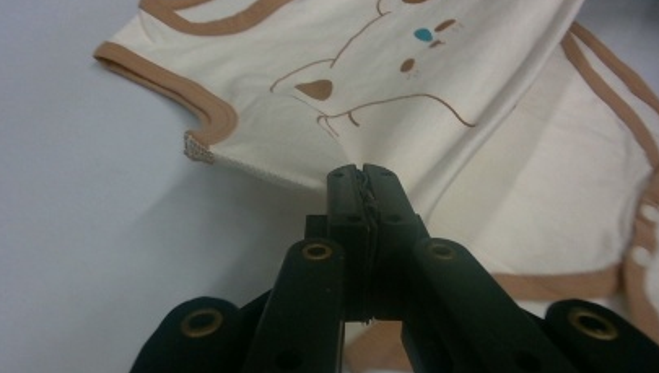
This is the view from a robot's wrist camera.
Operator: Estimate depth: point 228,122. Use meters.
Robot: 0.182
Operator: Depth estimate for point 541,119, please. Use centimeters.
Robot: 21.0
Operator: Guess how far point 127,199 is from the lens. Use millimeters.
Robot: 168
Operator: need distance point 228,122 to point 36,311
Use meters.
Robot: 0.115
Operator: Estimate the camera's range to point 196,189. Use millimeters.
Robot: 173
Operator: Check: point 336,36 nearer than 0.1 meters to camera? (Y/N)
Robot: N.
